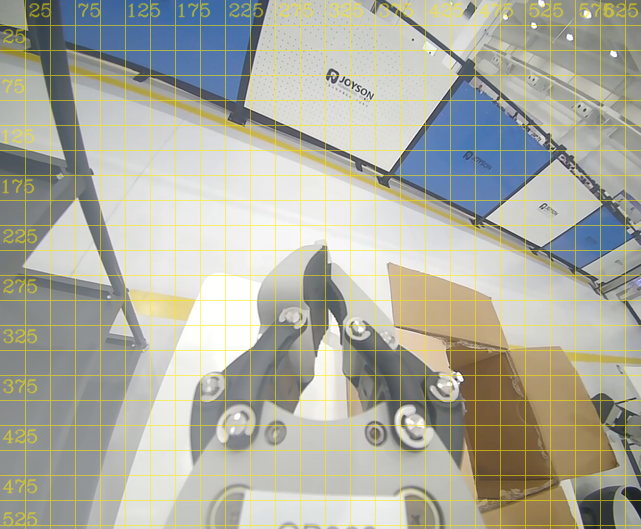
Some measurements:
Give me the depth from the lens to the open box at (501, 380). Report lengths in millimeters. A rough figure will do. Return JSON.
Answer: {"estimate_mm": 461}
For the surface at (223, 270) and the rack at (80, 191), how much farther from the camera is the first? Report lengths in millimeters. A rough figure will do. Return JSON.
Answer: {"estimate_mm": 832}
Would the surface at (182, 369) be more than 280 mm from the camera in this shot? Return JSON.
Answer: {"estimate": true}
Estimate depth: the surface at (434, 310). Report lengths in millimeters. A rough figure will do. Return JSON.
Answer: {"estimate_mm": 428}
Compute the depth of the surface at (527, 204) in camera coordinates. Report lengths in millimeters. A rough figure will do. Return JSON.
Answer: {"estimate_mm": 2689}
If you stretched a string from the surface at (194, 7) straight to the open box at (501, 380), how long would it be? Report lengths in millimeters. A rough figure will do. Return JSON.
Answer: {"estimate_mm": 2386}
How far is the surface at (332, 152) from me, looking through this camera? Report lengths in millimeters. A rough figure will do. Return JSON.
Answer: {"estimate_mm": 2224}
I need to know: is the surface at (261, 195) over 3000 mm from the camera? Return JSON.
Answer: {"estimate": false}
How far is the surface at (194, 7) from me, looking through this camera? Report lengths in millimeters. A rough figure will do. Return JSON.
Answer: {"estimate_mm": 1370}
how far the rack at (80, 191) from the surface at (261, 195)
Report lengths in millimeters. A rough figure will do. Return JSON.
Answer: {"estimate_mm": 1296}
